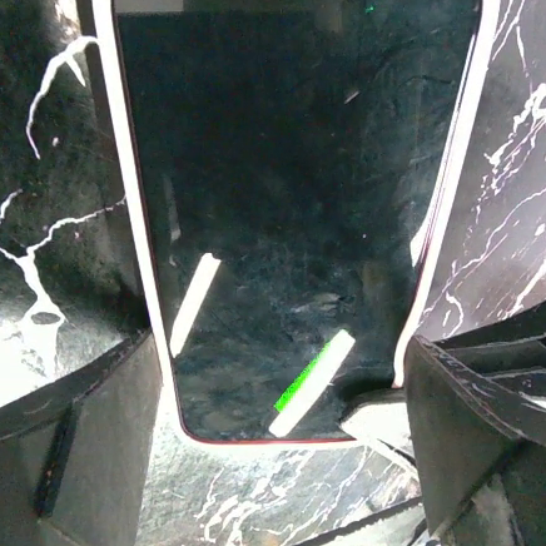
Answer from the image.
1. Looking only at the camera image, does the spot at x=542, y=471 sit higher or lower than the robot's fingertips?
Lower.
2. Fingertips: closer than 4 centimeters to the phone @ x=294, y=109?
No.
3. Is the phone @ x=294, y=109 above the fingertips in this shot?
Yes.
